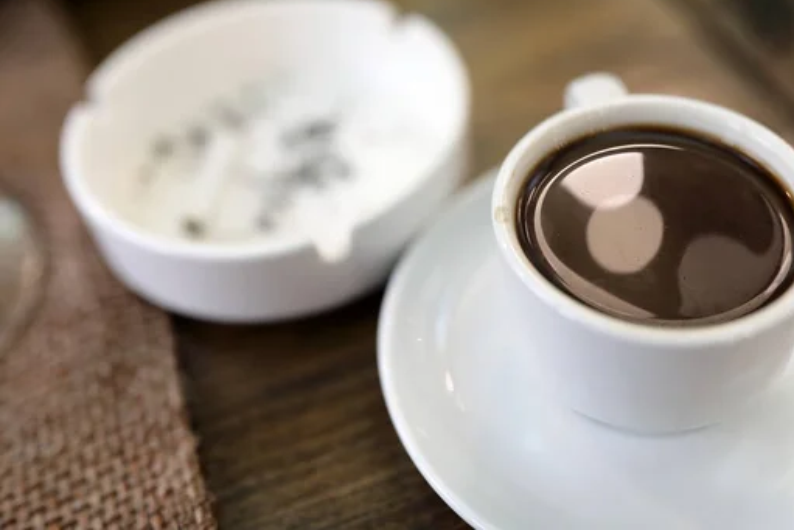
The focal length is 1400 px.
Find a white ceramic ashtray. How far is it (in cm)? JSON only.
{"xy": [266, 151], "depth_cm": 38.7}
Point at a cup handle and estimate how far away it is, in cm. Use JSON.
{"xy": [594, 90], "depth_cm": 31.6}
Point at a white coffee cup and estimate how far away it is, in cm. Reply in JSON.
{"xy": [639, 350], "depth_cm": 26.6}
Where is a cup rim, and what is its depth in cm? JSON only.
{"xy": [668, 333], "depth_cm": 26.5}
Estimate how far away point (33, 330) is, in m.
0.350
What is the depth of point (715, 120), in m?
0.303
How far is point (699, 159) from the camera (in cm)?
30.3
